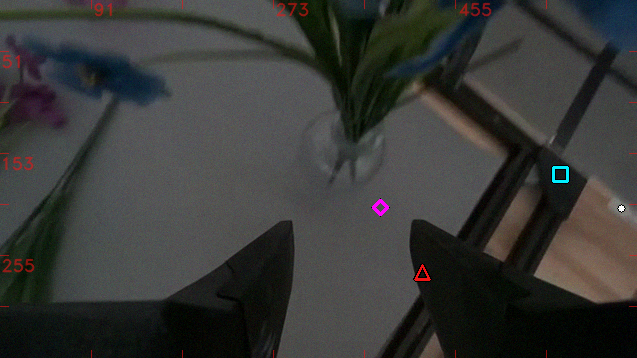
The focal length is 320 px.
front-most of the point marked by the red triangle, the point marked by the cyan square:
the point marked by the red triangle
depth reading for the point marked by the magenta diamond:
0.31 m
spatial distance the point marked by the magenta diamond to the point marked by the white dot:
0.28 m
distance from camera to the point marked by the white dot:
0.36 m
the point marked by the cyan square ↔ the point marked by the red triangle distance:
0.33 m
